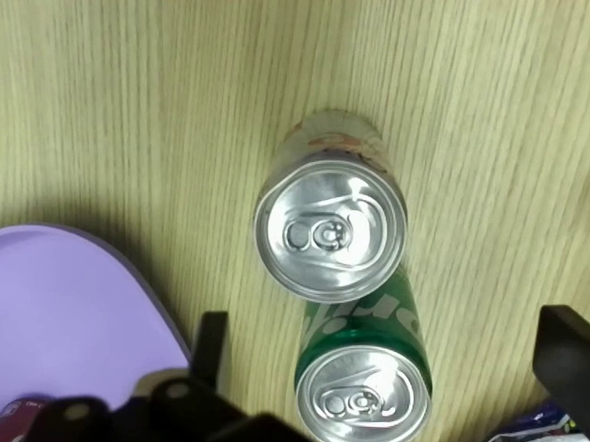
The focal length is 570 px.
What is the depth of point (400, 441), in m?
0.23
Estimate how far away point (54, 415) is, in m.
0.10
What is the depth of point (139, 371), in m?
0.36
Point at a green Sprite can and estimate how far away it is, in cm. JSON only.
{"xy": [362, 373], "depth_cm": 22.4}
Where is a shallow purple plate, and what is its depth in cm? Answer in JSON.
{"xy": [23, 314], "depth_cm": 34.9}
